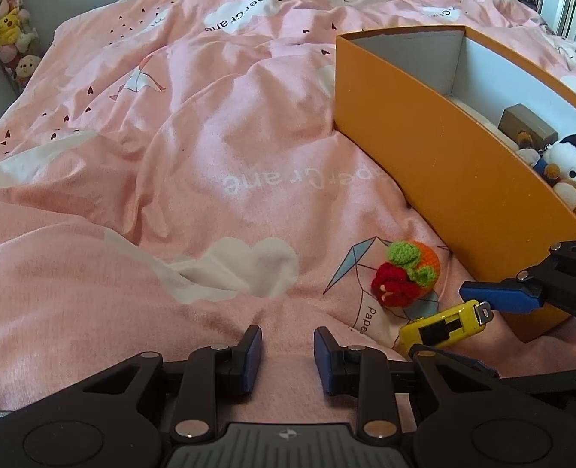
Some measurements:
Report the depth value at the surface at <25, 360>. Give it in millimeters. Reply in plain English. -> The surface at <25, 360> appears at a camera distance of 77 mm.
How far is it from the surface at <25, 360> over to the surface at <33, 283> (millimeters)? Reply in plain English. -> A straight line from the surface at <25, 360> to the surface at <33, 283> would be 45 mm long.
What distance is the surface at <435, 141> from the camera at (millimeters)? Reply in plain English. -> From the viewpoint of this photo, the surface at <435, 141> is 212 mm away.
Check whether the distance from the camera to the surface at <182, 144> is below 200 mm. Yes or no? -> no
